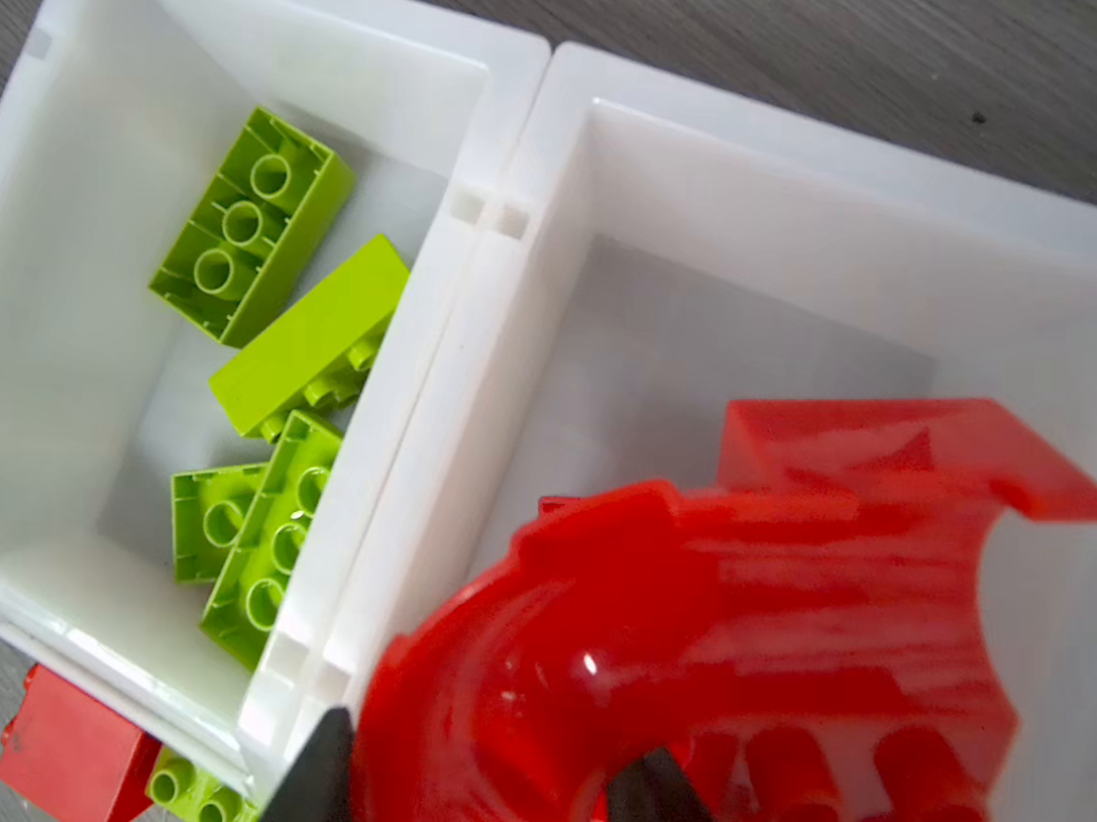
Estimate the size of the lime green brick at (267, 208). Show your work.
Actual span ≈ 6.5 cm
Edge pixels: (198, 325), (310, 137)
Span in the image = sqrt((310 - 198)^2 + (325 - 137)^2) = 219 px
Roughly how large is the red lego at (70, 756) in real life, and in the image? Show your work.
Actual span ≈ 4.4 cm
Edge pixels: (13, 719), (147, 807)
Span in the image = sqrt((147 - 13)^2 + (807 - 719)^2) = 160 px
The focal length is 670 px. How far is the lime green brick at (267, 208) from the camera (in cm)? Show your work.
Depth = focal length * actual span / span in the image = 670 * 6.5 / 219 = 19.9 cm
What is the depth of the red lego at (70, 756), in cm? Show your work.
Depth = focal length * actual span / span in the image = 670 * 4.4 / 160 = 18.4 cm
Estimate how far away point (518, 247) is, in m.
0.127
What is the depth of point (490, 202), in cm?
12.9
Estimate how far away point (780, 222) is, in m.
0.140
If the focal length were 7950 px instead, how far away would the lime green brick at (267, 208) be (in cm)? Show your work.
Depth = focal length * actual span / span in the image = 7950 * 6.5 / 219 = 236.0 cm
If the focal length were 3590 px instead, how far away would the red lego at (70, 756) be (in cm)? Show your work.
Depth = focal length * actual span / span in the image = 3590 * 4.4 / 160 = 98.7 cm
